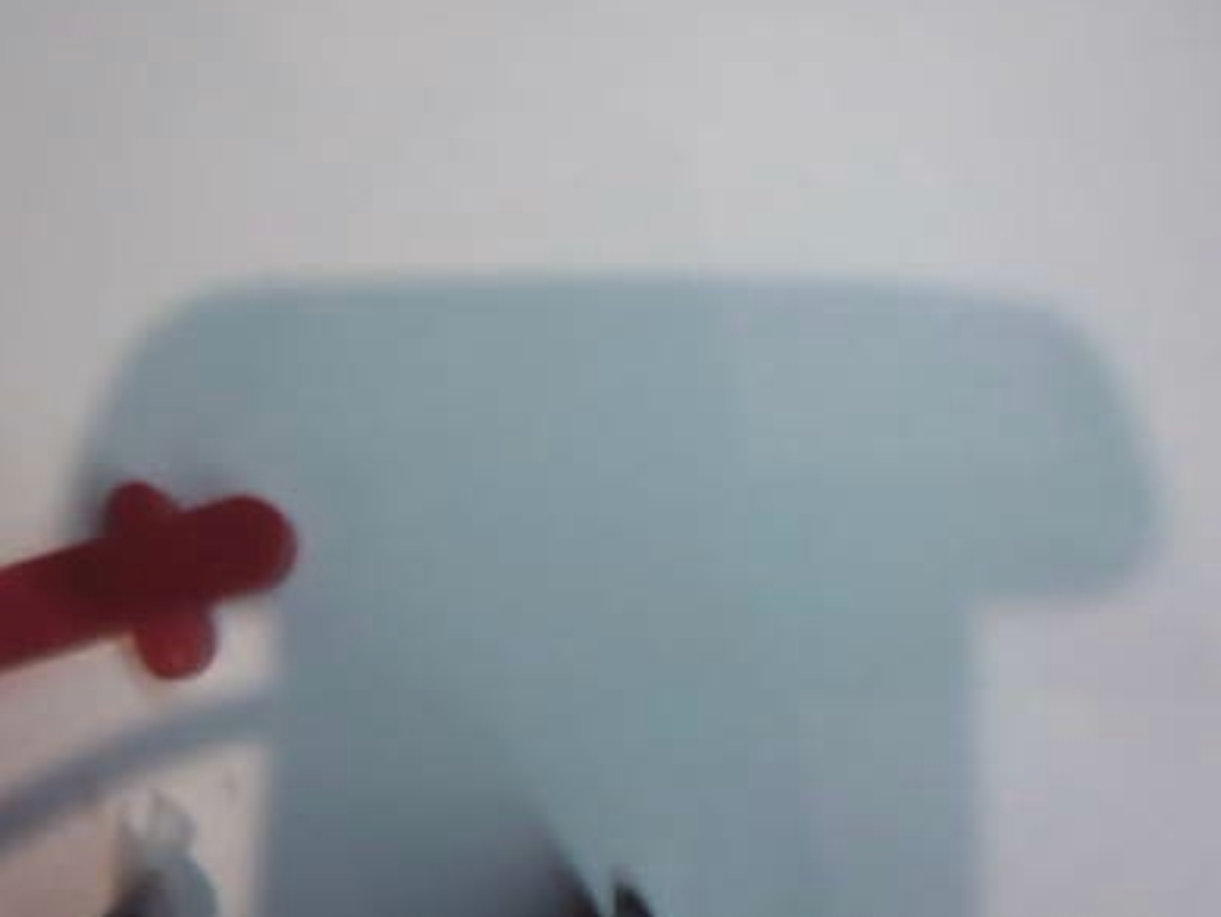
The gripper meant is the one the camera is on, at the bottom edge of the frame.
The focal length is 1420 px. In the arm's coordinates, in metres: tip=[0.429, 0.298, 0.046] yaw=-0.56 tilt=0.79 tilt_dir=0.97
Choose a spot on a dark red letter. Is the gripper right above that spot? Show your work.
Dark red letter: at (76, 614)
Where the gripper would land: (391, 891)
Gap right in the picture ~ -0.023 m
Gap up in the picture ~ 0.020 m
Picture right, in the arm's axes = (cos(yaw), sin(yaw)) = (cos(-0.56), sin(-0.56)) = (0.847, -0.531)
Picture up, in the arm's axes = (-sin(yaw), cos(yaw)) = (0.531, 0.847)
Move = gap right * picture right + gap up * picture up = -0.023 * (0.847, -0.531) + 0.020 * (0.531, 0.847) = (-0.009, 0.029) m
Target = tip + move = (0.429, 0.298) + (-0.009, 0.029) = (0.420, 0.327) m
Length of the move = sqrt((-0.009)**2 + 0.029**2) = 0.030 m
Lined up (within 0.02 m)? 0.030 >= 0.02, so no
